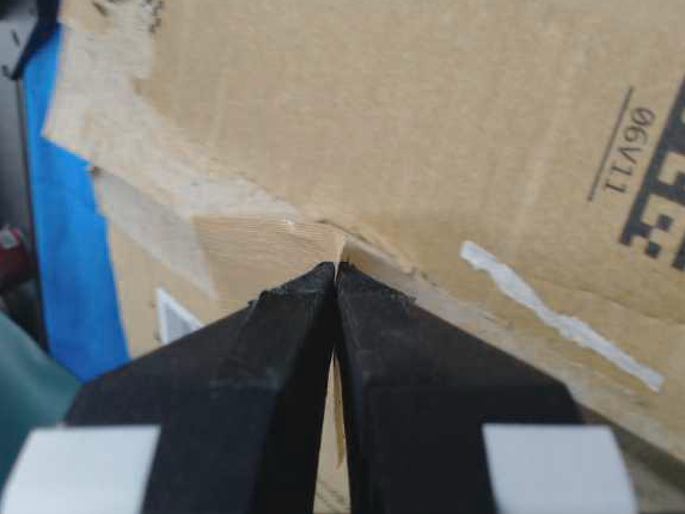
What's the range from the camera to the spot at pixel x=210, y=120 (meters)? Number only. 0.208
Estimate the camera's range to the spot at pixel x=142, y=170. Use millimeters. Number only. 230
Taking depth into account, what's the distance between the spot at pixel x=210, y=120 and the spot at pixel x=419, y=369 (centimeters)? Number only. 14.3
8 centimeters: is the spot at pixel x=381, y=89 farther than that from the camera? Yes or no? yes
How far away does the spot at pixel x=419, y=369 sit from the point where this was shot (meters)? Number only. 0.081
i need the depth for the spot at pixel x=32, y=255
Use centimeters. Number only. 68.1
